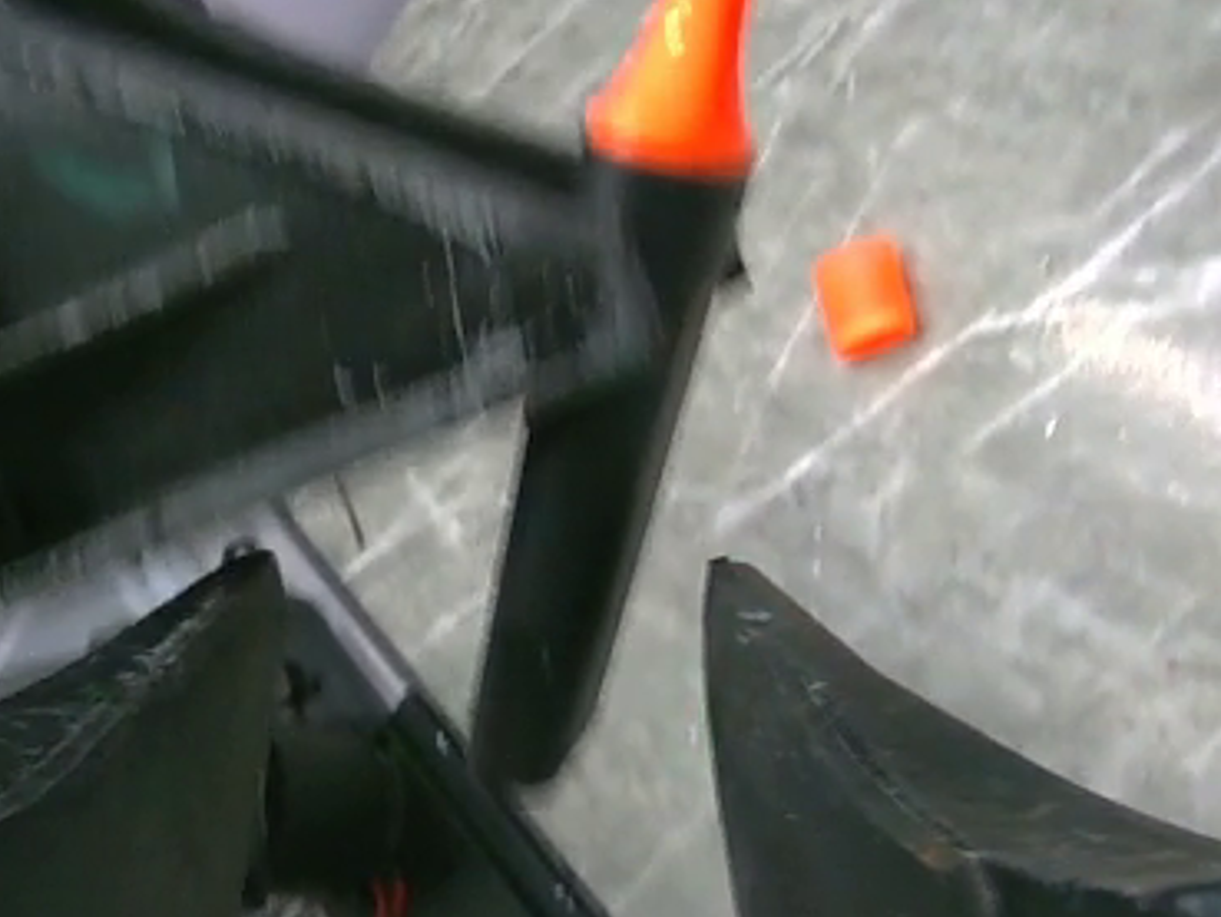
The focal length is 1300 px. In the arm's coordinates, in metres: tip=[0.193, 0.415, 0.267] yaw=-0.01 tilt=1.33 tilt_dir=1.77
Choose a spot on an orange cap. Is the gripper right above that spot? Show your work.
Orange cap: at (673, 117)
Going straight down, the gripper lands at: (484, 594)
Error right in the image ~ 0.043 m
Error up in the image ~ 0.033 m
Image right, in the arm's axes = (cos(yaw), sin(yaw)) = (cos(-0.01), sin(-0.01)) = (1.000, -0.010)
Image up, in the arm's axes = (-sin(yaw), cos(yaw)) = (0.010, 1.000)
Move = error right * image right + error up * image up = 0.043 * (1.000, -0.010) + 0.033 * (0.010, 1.000) = (0.043, 0.033) m
Target = tip + move = (0.193, 0.415) + (0.043, 0.033) = (0.236, 0.448) m
Length of the move = sqrt(0.043**2 + 0.033**2) = 0.054 m
Lined up (within 0.02 m)? 0.054 >= 0.02, so no
